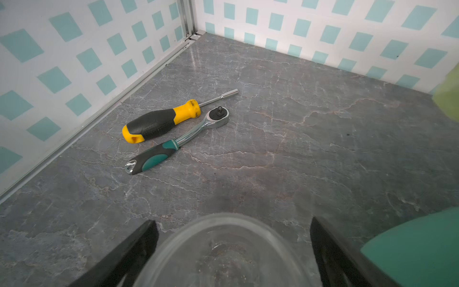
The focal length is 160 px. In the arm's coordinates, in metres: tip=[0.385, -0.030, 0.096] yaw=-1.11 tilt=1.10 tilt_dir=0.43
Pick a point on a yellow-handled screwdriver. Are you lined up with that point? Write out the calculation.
Yellow-handled screwdriver: at (152, 124)
Going straight down, the gripper lands at: (228, 244)
Offset right in the image: about -0.103 m
Offset up in the image: about 0.125 m
Image right, in the arm's axes = (cos(yaw), sin(yaw)) = (cos(-1.11), sin(-1.11)) = (0.445, -0.896)
Image up, in the arm's axes = (-sin(yaw), cos(yaw)) = (0.896, 0.445)
Move = offset right * image right + offset up * image up = -0.103 * (0.445, -0.896) + 0.125 * (0.896, 0.445) = (0.066, 0.148) m
Target = tip + move = (0.385, -0.030) + (0.066, 0.148) = (0.451, 0.118) m
Length of the move = sqrt(0.066^2 + 0.148^2) = 0.162 m
Lined up (within 0.02 m)? 0.162 >= 0.02, so no
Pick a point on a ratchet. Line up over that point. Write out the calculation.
Ratchet: at (153, 156)
Going straight down, the gripper lands at: (228, 244)
Offset right in the image: about -0.095 m
Offset up in the image: about 0.088 m
Image right, in the arm's axes = (cos(yaw), sin(yaw)) = (cos(-1.11), sin(-1.11)) = (0.445, -0.896)
Image up, in the arm's axes = (-sin(yaw), cos(yaw)) = (0.896, 0.445)
Move = offset right * image right + offset up * image up = -0.095 * (0.445, -0.896) + 0.088 * (0.896, 0.445) = (0.037, 0.124) m
Target = tip + move = (0.385, -0.030) + (0.037, 0.124) = (0.422, 0.094) m
Length of the move = sqrt(0.037^2 + 0.124^2) = 0.129 m
Lined up already (within 0.02 m)? 0.129 >= 0.02, so no
